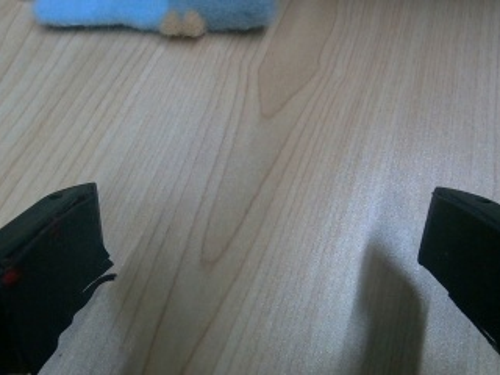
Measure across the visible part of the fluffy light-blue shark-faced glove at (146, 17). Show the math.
Real span ≈ 10.2 cm
Edges: (36, 17), (272, 17)
Span in the image = 272 - 36 = 236 px
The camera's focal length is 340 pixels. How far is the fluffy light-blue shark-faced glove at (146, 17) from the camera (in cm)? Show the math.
Distance = focal length * real span / span in the image = 340 * 10.2 / 236 = 14.7 cm
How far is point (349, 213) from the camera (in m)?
0.111
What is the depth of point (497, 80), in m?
0.133
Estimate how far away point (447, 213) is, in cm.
7.8
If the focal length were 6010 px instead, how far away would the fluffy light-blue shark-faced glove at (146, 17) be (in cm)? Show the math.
Distance = focal length * real span / span in the image = 6010 * 10.2 / 236 = 259.8 cm
